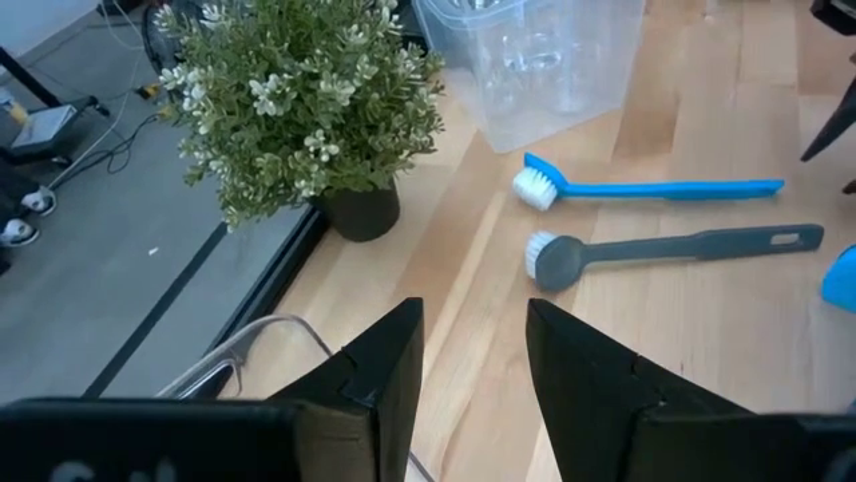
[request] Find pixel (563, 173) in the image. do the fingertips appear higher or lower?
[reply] lower
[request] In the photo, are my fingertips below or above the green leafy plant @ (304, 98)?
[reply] below
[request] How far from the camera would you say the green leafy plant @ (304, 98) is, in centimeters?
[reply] 26.1 centimetres
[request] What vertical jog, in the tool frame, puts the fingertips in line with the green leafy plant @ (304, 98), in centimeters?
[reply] up 5.0 centimetres
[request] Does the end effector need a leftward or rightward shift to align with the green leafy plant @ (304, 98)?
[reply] left
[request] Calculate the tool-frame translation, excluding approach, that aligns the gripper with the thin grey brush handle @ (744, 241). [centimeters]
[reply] right 20.4 centimetres, down 4.2 centimetres
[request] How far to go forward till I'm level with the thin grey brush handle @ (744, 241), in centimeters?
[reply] 18.2 centimetres
